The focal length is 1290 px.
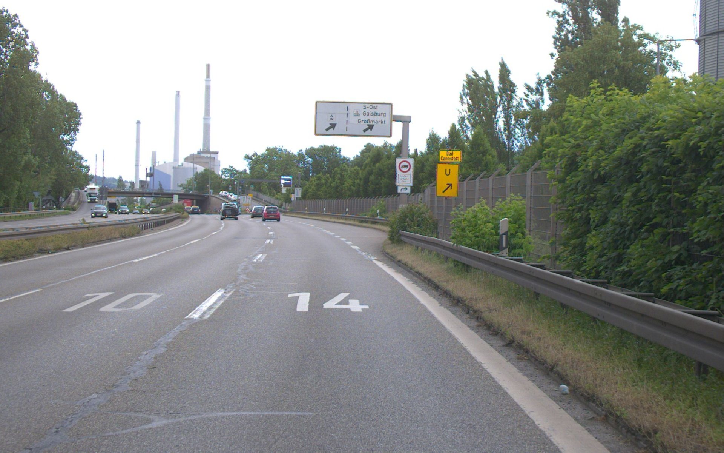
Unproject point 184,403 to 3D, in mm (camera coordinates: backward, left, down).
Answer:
(-9917, 1343, 1382)

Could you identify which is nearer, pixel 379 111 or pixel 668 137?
pixel 668 137

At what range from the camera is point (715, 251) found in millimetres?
12113

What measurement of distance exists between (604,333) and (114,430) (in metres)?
5.57

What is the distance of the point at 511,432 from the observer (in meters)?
8.66

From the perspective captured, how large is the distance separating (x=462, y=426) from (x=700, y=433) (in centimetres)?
188

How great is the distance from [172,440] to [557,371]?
13.7ft

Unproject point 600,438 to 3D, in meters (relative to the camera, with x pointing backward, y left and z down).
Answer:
(-8.52, -1.59, 1.42)

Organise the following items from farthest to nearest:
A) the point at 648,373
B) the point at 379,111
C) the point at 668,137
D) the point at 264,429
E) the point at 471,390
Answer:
1. the point at 379,111
2. the point at 668,137
3. the point at 471,390
4. the point at 648,373
5. the point at 264,429

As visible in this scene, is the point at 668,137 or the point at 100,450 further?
the point at 668,137

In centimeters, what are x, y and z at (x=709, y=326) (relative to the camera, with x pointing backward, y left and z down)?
(-971, -263, 78)

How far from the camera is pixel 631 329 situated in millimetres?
11025

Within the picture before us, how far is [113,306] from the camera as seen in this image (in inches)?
736

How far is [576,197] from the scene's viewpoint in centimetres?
1773

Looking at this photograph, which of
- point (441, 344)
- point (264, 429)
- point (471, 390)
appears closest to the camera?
point (264, 429)

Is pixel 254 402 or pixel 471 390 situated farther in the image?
pixel 471 390

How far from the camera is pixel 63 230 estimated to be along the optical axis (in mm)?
46101

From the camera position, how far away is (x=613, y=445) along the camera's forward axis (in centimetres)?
825

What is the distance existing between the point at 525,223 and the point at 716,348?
14872 millimetres

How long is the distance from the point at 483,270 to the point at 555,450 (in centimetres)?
1358

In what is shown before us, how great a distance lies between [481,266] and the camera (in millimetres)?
23494

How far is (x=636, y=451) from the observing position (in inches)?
315

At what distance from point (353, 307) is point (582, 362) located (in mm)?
8106
